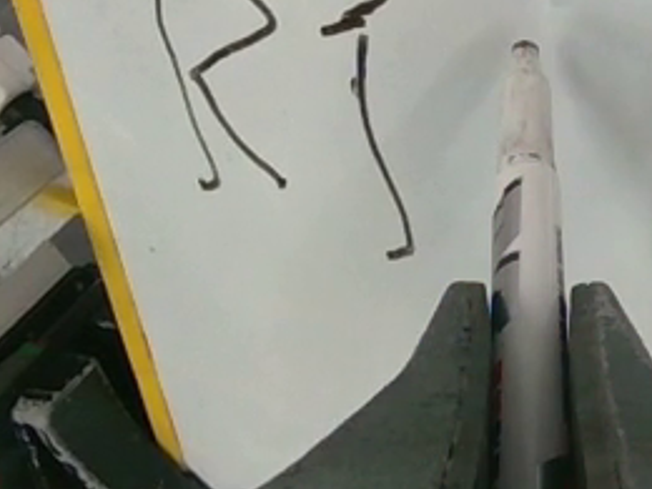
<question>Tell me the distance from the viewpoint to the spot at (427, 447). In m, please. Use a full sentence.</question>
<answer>From where the picture was taken, the spot at (427, 447) is about 0.089 m away.</answer>
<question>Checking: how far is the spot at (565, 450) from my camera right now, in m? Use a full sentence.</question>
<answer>Seen from the camera, the spot at (565, 450) lies at a depth of 0.108 m.</answer>
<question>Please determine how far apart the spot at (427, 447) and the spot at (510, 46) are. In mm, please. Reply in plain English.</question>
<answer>Straight-line distance, the spot at (427, 447) to the spot at (510, 46): 118 mm.</answer>
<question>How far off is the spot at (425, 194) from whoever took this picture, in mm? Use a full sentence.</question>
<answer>The depth of the spot at (425, 194) is 220 mm.</answer>
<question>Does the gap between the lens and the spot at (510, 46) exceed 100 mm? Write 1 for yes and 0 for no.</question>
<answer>1</answer>
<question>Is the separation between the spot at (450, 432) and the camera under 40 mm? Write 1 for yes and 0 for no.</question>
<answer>0</answer>
